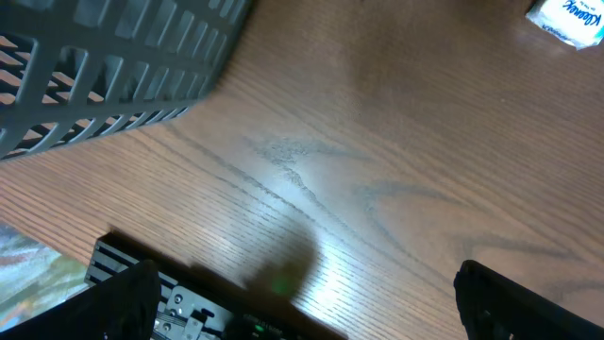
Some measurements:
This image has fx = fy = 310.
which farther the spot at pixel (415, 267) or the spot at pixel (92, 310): spot at pixel (415, 267)
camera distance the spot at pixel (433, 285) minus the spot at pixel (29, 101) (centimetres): 19
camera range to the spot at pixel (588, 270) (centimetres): 29
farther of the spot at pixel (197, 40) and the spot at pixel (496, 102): spot at pixel (496, 102)
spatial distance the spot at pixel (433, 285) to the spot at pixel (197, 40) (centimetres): 31
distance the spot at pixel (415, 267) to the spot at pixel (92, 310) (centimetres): 30
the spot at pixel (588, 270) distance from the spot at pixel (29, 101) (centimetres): 43
